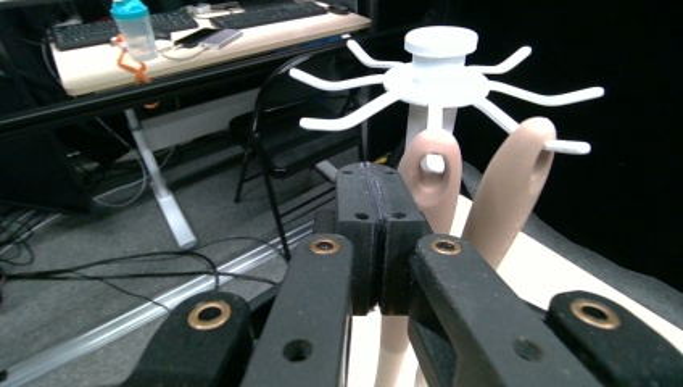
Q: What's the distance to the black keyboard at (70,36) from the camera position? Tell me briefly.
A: Looks like 44.8 in.
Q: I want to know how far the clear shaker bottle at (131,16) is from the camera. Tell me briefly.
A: Somewhere near 37.9 in.
